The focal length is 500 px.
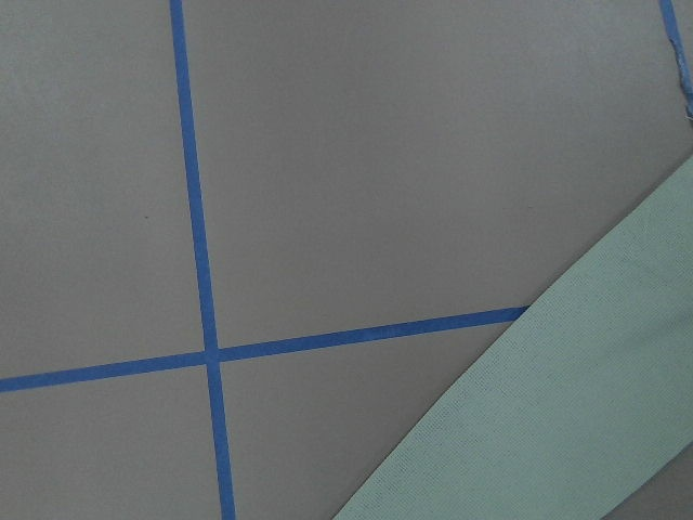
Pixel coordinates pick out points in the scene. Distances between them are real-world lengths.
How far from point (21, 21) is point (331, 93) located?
0.859 ft

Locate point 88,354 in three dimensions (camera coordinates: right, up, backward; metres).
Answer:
(-0.194, -0.069, -0.377)

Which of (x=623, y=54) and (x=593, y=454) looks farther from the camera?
(x=623, y=54)

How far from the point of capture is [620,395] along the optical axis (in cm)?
37.3

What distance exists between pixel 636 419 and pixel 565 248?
0.446 ft

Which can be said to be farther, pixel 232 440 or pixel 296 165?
pixel 296 165

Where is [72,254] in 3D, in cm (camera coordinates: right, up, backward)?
(-21.1, 0.7, -38.6)

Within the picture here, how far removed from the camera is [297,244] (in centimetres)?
38.7

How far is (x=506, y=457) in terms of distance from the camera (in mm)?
368

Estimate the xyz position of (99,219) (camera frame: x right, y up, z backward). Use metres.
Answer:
(-0.192, 0.034, -0.389)

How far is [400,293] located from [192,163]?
0.191m

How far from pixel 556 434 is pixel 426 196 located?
0.202 meters

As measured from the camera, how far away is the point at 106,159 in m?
0.395

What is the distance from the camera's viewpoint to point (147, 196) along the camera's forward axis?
391 millimetres

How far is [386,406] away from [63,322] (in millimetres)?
251

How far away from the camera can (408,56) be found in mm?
406

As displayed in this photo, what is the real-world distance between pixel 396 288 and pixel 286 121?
0.158 meters

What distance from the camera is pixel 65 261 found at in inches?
15.17

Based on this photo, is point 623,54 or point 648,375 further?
point 623,54

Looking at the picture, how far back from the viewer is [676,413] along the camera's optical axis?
1.220 feet

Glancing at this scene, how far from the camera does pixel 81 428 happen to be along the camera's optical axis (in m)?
0.371
